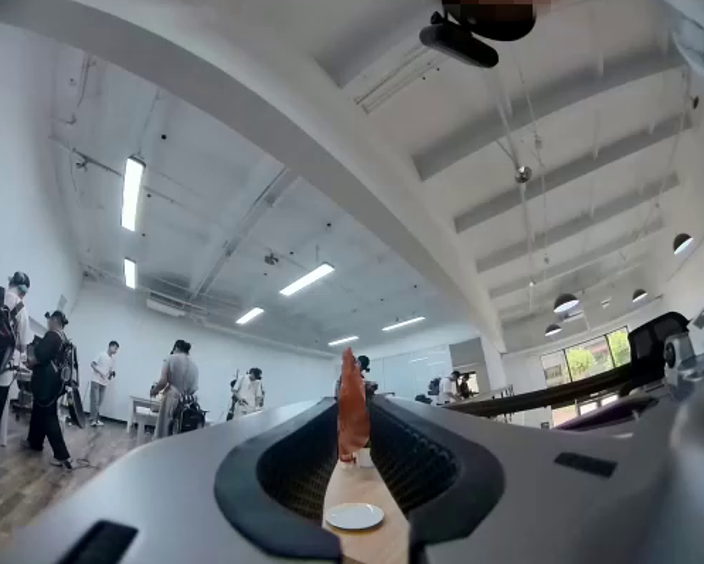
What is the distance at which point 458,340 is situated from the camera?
17.253 ft

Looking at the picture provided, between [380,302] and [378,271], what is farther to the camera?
[380,302]

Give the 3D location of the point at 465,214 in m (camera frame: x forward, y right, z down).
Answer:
(3.499, 2.013, -1.221)

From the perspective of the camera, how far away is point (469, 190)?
3040 mm

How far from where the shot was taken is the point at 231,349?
5.233m

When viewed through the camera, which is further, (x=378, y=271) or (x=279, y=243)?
(x=378, y=271)

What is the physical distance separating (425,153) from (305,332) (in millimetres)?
5992

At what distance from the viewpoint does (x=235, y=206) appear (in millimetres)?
2849

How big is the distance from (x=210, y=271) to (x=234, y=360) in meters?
2.660

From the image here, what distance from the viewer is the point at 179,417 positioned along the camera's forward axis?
1.461 meters

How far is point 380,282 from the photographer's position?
204.92 inches

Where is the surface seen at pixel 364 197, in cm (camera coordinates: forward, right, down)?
(126.3, 7.7, -51.5)

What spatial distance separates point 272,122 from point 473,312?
336.6 centimetres

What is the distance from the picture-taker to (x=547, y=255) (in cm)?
387.5

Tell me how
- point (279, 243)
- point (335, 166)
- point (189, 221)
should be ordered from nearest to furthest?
point (335, 166)
point (189, 221)
point (279, 243)

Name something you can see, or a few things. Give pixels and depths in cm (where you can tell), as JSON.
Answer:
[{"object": "orange shrimp", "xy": [352, 405], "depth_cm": 9.5}, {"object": "plate", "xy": [354, 516]}]

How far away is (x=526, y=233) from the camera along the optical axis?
12.303 ft

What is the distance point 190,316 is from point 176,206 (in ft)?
10.252
